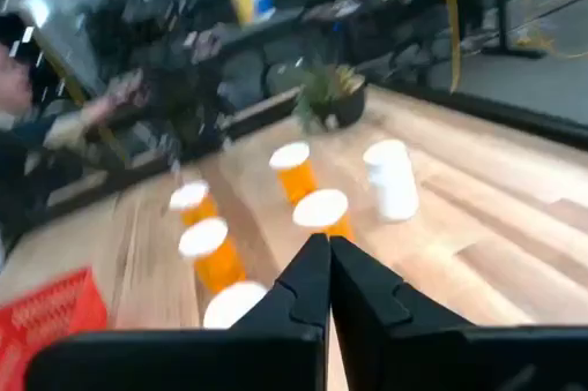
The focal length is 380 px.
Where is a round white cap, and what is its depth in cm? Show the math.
Position in the image: (289, 156)
Opposite edges: (270, 162), (309, 149)
Apparent size = √((309 − 270)² + (162 − 149)²) = 41 px
Physical size ≈ 4.8 cm
Depth = focal length × physical size ÷ apparent size = 380 × 4.8 ÷ 41 = 44.5 cm
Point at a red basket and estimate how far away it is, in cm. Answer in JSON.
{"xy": [61, 310], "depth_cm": 38.2}
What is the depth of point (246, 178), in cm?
58.5
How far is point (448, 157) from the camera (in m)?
0.441
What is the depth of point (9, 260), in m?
0.620
